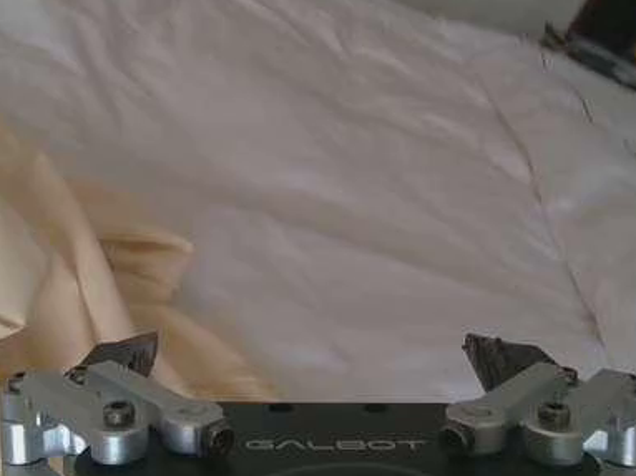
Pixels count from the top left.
Measured from the camera, the spot at (527, 111) is 42 in away.
The camera's distance to the spot at (221, 349) comes out to 16 in.
The estimated depth of the spot at (17, 42) from the camera is 24 in.
Taking depth into account, the spot at (97, 67) and the spot at (359, 372) are 16 in apart.
